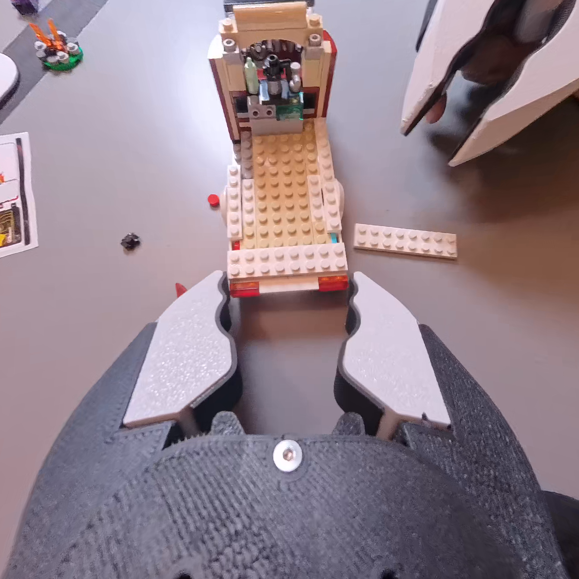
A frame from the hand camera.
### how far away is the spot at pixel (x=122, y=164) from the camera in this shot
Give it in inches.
7 in

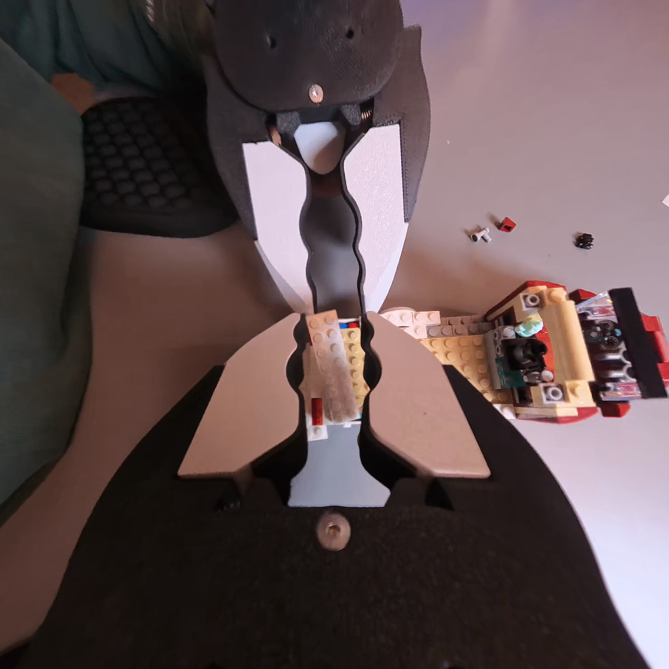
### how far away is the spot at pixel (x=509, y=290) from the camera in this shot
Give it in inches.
7 in

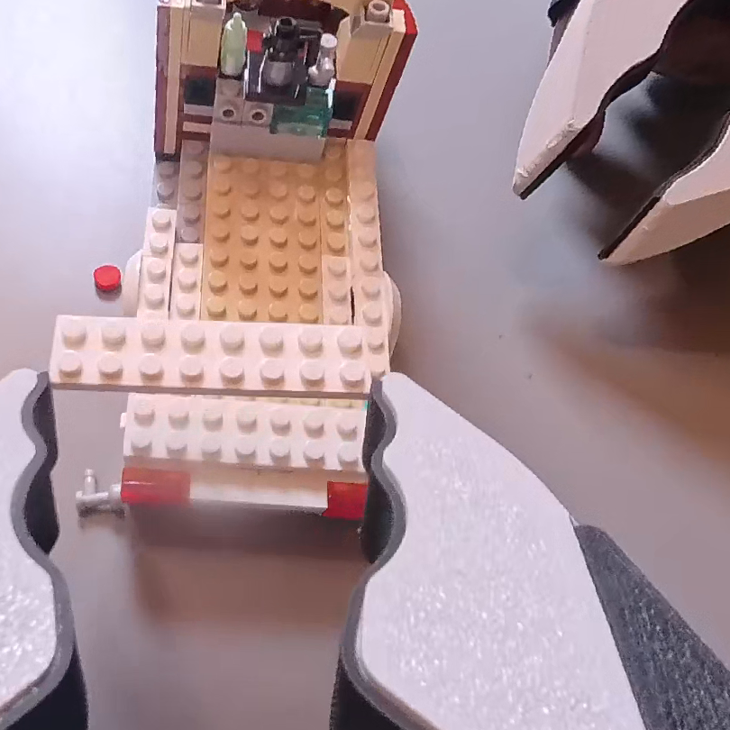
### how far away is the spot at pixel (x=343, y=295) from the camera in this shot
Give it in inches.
8 in

